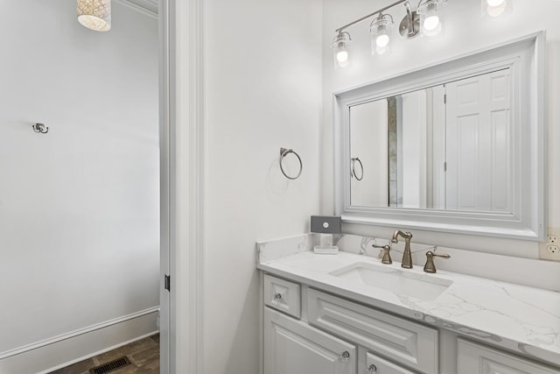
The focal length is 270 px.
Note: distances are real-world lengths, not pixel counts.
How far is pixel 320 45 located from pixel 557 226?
154 centimetres

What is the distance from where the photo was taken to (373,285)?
53.7 inches

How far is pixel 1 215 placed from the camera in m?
1.71

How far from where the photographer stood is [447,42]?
4.26 ft

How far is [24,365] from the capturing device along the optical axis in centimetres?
175

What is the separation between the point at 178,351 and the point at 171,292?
0.79ft

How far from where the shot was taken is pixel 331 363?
3.51ft

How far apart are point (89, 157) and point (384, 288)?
218cm

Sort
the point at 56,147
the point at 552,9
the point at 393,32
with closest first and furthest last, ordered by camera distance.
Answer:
the point at 552,9 → the point at 393,32 → the point at 56,147

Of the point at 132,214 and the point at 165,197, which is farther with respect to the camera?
the point at 132,214

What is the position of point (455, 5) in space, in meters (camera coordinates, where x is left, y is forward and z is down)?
(-0.82, 1.27, -0.85)

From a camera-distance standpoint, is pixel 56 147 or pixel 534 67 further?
pixel 56 147

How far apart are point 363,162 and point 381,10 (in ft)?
2.63

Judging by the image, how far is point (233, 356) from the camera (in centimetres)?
128

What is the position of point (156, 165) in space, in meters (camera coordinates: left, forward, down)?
(1.09, 2.38, -0.18)

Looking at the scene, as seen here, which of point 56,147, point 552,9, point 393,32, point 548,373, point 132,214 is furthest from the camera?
point 132,214

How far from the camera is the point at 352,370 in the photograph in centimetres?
101

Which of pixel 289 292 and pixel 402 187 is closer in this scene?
pixel 289 292

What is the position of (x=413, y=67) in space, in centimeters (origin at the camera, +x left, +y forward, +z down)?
(-69, 141, -62)

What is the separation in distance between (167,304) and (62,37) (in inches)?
80.2

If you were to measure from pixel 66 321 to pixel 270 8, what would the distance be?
2458 millimetres

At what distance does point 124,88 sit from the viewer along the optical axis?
2203mm

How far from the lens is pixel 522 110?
110cm
